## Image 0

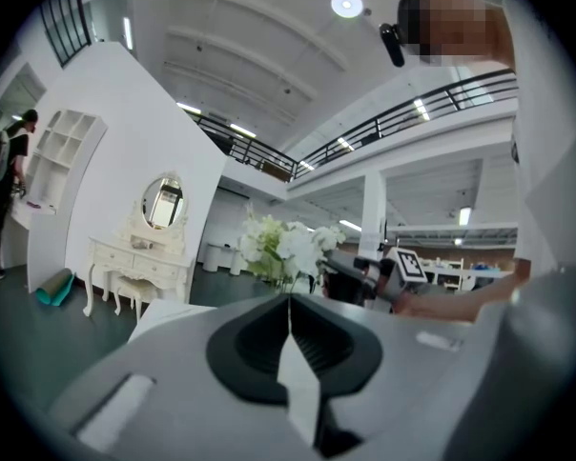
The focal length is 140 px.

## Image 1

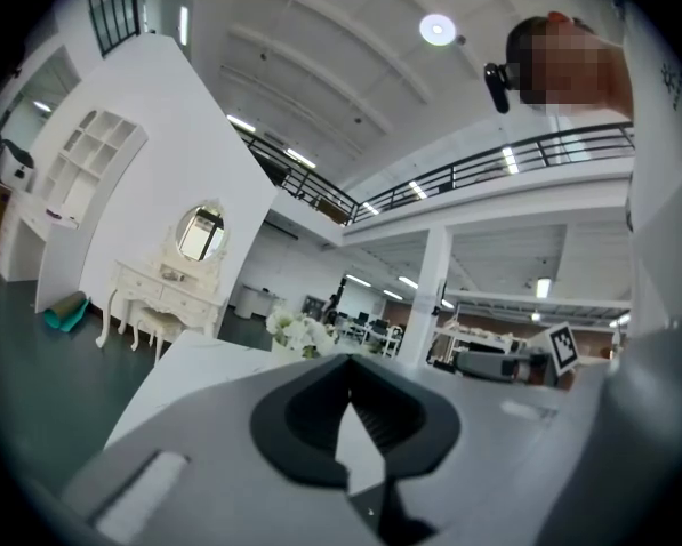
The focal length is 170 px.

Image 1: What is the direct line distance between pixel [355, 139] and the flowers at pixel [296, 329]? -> 21.2 ft
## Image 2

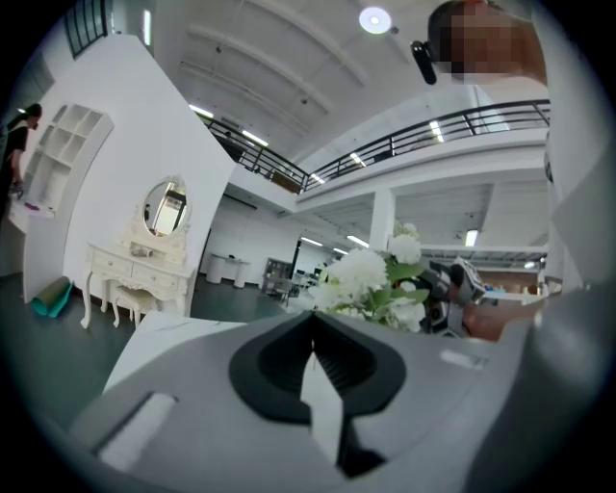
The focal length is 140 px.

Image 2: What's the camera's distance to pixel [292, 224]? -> 16.5 ft
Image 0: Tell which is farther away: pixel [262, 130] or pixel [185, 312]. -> pixel [262, 130]
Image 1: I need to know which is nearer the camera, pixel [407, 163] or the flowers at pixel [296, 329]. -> the flowers at pixel [296, 329]
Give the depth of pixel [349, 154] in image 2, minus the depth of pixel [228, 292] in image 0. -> 1.7 ft
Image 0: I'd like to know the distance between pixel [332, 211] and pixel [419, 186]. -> 9.0 ft
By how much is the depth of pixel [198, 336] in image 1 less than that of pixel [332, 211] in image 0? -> 13.6 ft
